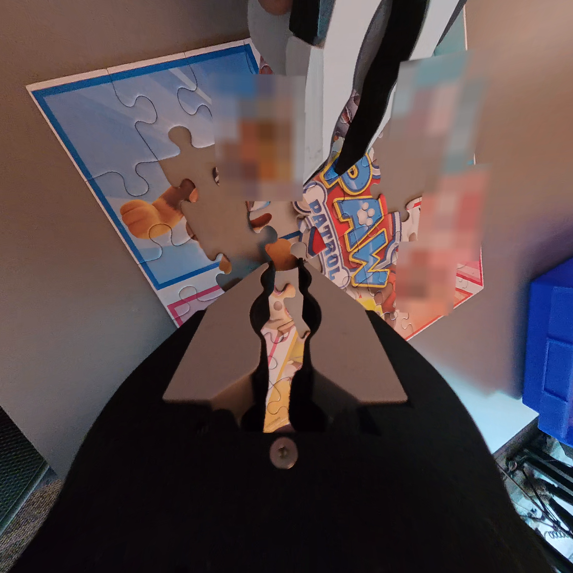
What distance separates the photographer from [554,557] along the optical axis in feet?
5.997

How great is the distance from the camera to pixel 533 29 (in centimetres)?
19.5

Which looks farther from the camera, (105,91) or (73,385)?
(73,385)

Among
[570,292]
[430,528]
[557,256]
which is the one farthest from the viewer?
[557,256]

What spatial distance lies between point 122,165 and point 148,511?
13.4cm

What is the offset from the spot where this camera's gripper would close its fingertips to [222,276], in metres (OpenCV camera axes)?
(-0.039, 0.009, -0.007)

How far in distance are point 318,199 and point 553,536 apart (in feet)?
12.209

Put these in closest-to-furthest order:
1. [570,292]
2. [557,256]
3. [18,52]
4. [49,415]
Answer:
[18,52], [49,415], [570,292], [557,256]

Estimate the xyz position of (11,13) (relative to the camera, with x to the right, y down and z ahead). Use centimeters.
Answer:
(-10.6, -10.5, 9.3)

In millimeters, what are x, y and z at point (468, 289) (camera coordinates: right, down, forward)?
(180, 3, 238)

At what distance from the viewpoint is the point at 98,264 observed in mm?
121

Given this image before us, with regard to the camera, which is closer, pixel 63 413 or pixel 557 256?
pixel 63 413

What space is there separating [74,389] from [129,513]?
0.124 metres

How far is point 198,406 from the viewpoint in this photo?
6.2cm

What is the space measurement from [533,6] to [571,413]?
40.0 centimetres

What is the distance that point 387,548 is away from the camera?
1.51 inches

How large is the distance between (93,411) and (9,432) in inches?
5.34

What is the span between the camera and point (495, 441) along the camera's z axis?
1.098 ft

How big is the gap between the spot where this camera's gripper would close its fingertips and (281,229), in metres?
0.022

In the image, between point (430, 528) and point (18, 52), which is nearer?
point (430, 528)

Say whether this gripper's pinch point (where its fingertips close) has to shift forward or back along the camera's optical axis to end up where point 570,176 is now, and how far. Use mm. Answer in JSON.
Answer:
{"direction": "forward", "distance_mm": 109}

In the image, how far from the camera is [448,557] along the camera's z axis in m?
0.038

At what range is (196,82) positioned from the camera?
0.119 metres

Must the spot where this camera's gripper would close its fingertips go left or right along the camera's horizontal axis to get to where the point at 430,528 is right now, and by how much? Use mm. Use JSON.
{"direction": "right", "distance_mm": 24}

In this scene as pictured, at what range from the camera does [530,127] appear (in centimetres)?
22.0

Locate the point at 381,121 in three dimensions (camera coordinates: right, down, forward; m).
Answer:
(0.048, -0.082, 0.120)
